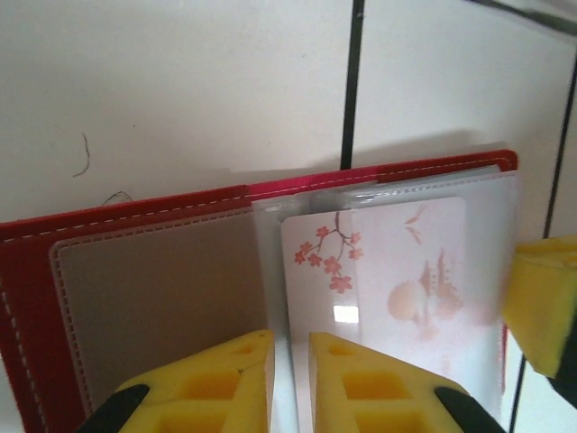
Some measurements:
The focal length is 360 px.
What lateral offset do the fingertips have to make up to be aligned with the red card holder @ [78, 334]?
a) right: 1.9 inches
b) left: 1.9 inches
b
Tell me the distance between the camera and the red card holder.
a) 6.7 inches
b) 3.2 inches
b
For alignment with the red card holder, how much vertical motion in the tool frame does the gripper need?
Up: 0.5 inches
